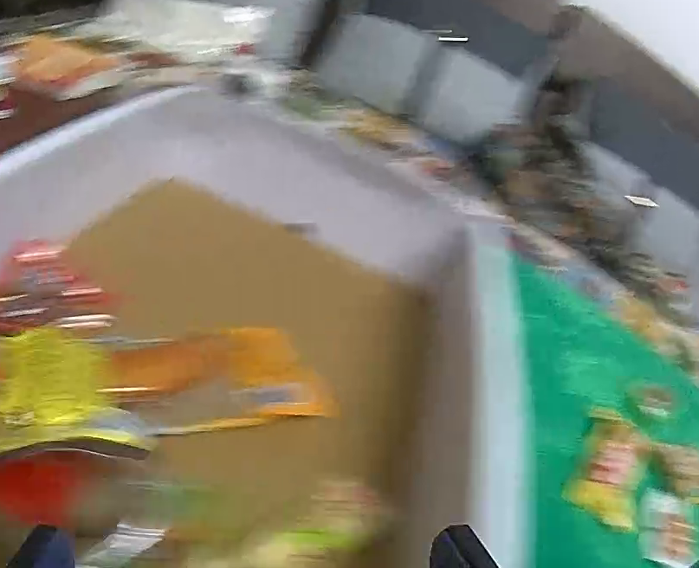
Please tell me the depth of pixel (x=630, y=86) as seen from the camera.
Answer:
136.8 centimeters.
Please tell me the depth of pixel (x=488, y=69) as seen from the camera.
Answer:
130.5 centimeters.
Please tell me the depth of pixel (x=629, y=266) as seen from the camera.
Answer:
113.9 centimeters.
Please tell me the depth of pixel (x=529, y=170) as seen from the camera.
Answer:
120.1 centimeters.
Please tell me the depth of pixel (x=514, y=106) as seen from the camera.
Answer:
134.2 centimeters.
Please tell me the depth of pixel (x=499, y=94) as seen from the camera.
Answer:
131.9 centimeters.
